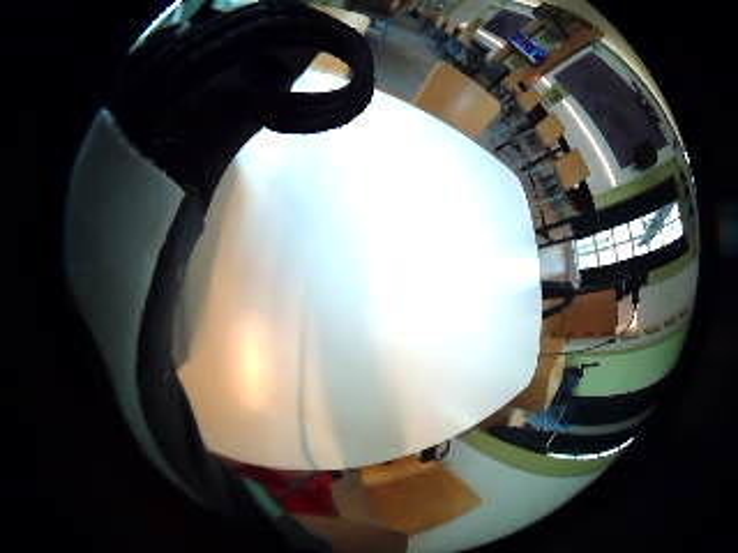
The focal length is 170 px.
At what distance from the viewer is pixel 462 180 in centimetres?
34.6

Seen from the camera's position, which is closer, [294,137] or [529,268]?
[294,137]

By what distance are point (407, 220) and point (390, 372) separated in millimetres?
235

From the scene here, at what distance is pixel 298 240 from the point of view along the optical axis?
213 millimetres

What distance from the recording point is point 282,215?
0.686ft

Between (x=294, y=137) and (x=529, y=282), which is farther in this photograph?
(x=529, y=282)

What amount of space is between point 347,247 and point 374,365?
16.7 centimetres

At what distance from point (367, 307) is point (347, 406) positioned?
0.15m

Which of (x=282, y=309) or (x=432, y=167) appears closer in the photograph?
(x=282, y=309)

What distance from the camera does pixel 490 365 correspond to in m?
0.29

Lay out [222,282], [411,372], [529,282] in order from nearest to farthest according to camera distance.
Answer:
[222,282] < [411,372] < [529,282]

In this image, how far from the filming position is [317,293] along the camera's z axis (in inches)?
8.30

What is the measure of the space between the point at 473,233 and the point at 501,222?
138 millimetres

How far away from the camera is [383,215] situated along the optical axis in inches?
10.30

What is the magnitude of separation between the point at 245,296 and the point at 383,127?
382 millimetres

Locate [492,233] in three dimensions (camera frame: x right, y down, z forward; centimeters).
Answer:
(27.3, -7.4, 35.2)

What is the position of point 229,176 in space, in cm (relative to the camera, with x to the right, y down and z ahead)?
(-21.2, -13.1, 18.6)

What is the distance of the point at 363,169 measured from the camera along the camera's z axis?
0.858 feet

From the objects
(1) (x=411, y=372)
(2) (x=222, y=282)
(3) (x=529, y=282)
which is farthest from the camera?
(3) (x=529, y=282)

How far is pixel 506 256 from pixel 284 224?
1.520 ft

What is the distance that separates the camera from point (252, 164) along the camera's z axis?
20.0cm

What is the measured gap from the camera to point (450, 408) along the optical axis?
244 millimetres

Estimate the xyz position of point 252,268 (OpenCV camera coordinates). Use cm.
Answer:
(-15.1, 0.3, 18.7)
